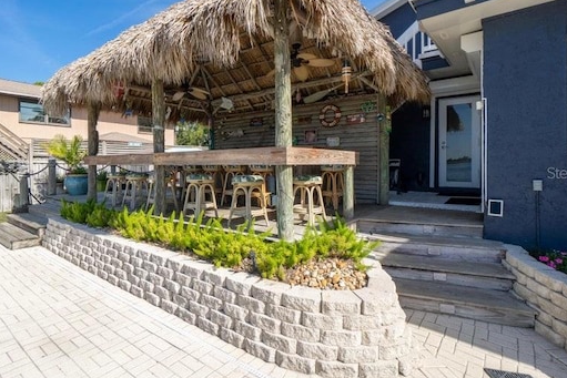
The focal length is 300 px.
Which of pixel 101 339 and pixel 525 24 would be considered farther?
pixel 525 24

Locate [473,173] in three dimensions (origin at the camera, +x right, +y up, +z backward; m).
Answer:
(4.56, 0.41, -7.58)

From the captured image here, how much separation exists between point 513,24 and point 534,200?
2.32m

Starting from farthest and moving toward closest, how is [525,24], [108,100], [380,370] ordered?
[108,100] > [525,24] > [380,370]

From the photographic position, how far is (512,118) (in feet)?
13.6

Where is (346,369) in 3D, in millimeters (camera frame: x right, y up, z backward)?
(491, -1437, -2516)

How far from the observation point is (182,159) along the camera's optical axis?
170 inches

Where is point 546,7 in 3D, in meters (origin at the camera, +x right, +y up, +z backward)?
(3.27, 2.29, -3.86)

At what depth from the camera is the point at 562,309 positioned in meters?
2.98

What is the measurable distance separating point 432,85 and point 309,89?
3.05 meters

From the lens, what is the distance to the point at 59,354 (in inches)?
106

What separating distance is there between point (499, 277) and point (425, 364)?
5.43 feet

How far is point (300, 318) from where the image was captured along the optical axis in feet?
8.56

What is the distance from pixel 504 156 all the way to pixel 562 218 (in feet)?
3.14

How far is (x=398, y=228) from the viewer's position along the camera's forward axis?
4785 millimetres

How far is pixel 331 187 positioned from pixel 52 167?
27.3 ft

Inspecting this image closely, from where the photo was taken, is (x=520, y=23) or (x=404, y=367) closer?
(x=404, y=367)

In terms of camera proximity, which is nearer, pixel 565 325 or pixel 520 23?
pixel 565 325

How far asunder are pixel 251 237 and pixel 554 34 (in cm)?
447

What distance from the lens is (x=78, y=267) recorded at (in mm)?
5016

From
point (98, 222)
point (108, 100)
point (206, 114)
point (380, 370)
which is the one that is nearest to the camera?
point (380, 370)

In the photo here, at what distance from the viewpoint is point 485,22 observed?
13.9 feet

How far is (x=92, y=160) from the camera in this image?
19.6 feet
